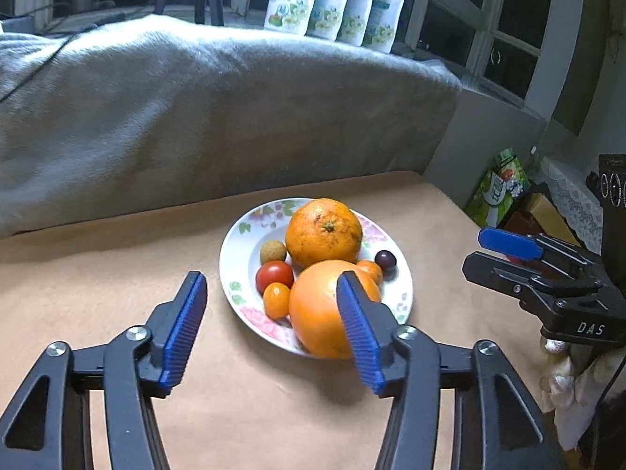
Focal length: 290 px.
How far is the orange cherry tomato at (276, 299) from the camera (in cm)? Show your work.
Actual size ≈ 3.2 cm
Opposite edges: (275, 321), (277, 281)
Apparent size = sqrt((277 - 275)^2 + (321 - 281)^2) = 40 px
Distance from the camera = focal length * actual size / apparent size = 290 * 3.2 / 40 = 23.2 cm
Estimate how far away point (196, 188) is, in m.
0.28
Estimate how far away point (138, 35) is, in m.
0.19
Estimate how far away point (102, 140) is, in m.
0.21
